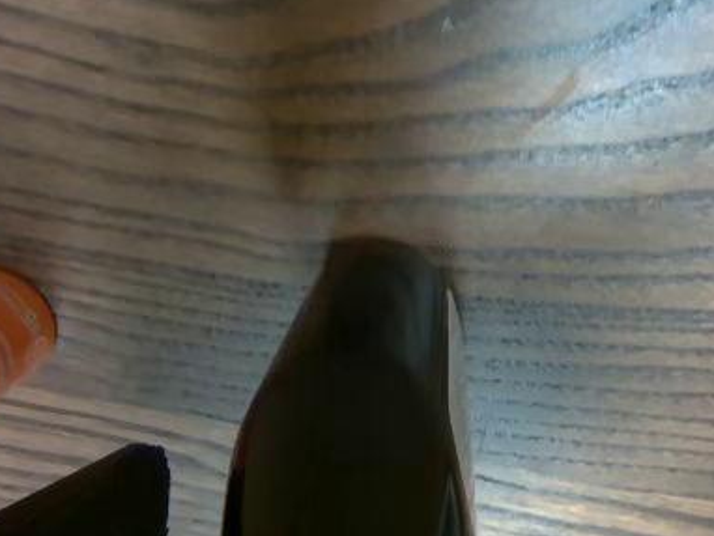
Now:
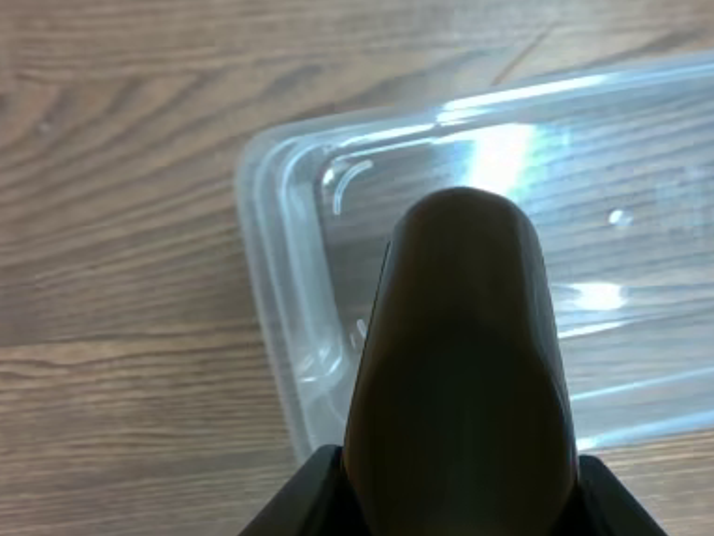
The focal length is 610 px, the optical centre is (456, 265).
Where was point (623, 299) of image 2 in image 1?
out of view
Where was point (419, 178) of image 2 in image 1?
out of view
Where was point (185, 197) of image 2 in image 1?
[660, 265]
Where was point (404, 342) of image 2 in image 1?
on the gripper
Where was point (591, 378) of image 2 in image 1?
out of view
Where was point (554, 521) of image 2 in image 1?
on the gripper
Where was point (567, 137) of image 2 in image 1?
out of view
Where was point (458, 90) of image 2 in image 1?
out of view
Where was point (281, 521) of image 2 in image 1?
on the gripper
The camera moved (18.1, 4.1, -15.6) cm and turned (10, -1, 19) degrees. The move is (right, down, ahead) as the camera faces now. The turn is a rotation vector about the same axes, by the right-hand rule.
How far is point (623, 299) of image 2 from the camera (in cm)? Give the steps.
Match in image 1: out of view, so can't triangulate
Depth by eye ≈ 32.0 cm
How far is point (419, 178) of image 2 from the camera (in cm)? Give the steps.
Match in image 1: out of view, so can't triangulate
Depth by eye ≈ 30.1 cm
